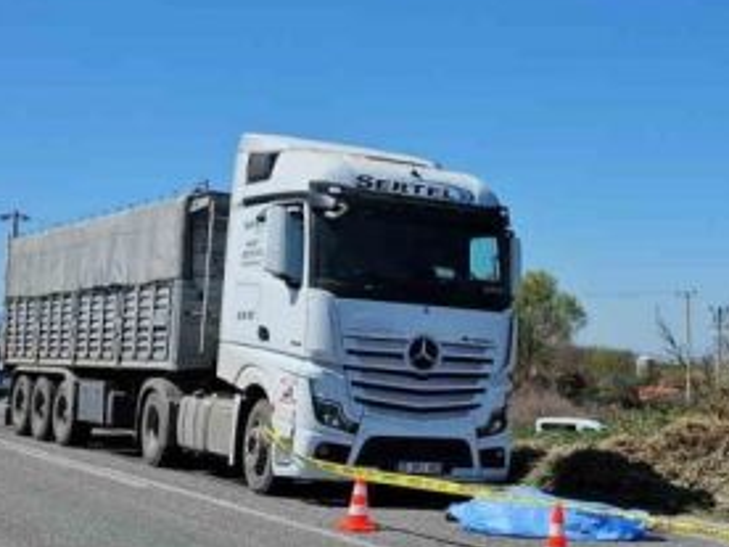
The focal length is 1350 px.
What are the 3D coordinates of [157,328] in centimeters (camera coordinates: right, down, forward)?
(-262, 72, 1750)

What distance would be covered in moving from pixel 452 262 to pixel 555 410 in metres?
21.7

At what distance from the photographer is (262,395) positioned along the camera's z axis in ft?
48.7

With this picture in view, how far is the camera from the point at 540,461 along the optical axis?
1807 cm

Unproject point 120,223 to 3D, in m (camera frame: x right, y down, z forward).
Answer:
(-3.42, -0.69, 19.56)

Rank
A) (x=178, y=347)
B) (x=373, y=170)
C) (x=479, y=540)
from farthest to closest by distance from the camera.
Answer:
(x=178, y=347) → (x=373, y=170) → (x=479, y=540)

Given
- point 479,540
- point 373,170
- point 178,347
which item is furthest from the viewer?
point 178,347

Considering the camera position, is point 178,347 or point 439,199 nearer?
point 439,199

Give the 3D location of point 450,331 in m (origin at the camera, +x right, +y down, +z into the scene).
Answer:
(0.88, 0.59, 13.74)

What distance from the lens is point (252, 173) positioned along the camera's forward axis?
1539cm

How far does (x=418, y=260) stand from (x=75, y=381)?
907 centimetres

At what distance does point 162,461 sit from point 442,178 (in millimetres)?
5763

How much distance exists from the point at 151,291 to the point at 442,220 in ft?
17.0

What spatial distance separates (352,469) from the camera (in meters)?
13.3

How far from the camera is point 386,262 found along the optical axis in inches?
542

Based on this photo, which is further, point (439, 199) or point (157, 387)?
point (157, 387)

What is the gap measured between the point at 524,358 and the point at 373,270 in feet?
115

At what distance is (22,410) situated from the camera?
79.2 feet

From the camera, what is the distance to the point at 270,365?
14267 millimetres

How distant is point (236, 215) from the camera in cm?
1561

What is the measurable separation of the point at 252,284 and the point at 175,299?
7.09 ft

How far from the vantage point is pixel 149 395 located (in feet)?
59.2
